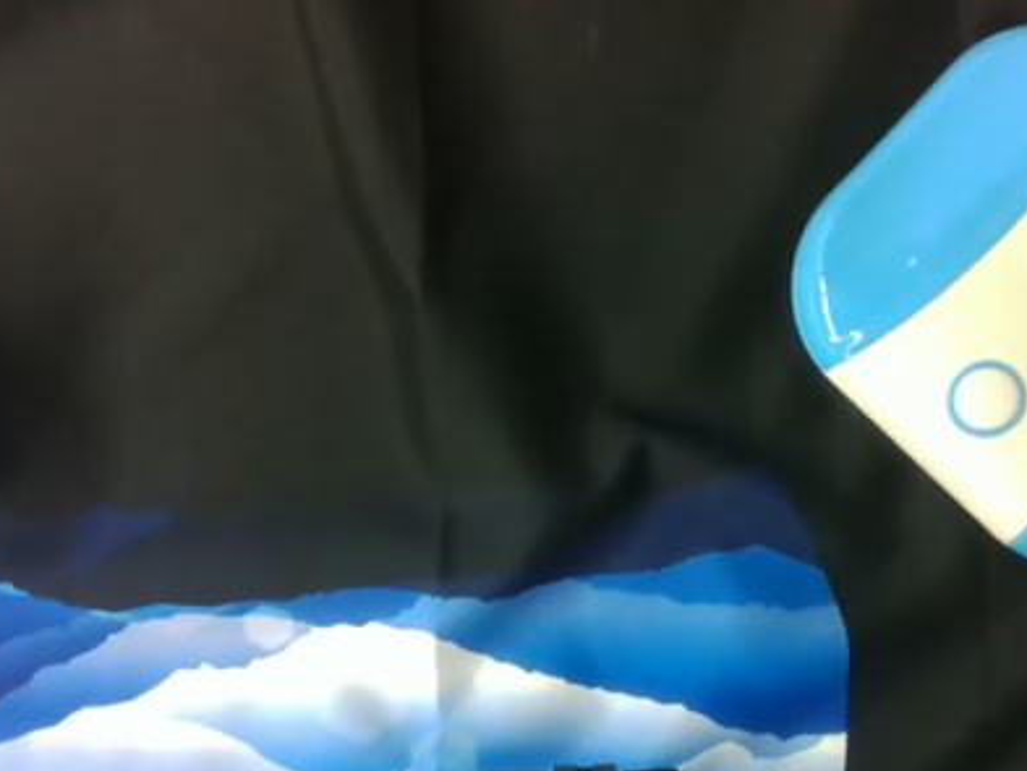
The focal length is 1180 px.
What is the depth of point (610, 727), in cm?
43.5
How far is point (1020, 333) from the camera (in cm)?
40.7
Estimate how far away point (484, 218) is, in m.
0.425
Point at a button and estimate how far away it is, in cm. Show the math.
Pixel: (983, 393)
Edge pixels: (949, 398), (1025, 398)
Apparent size = 1025 - 949 = 76 px
Physical size ≈ 2.5 cm
Depth = focal length × physical size / apparent size = 1180 × 2.5 / 76 = 38.8 cm
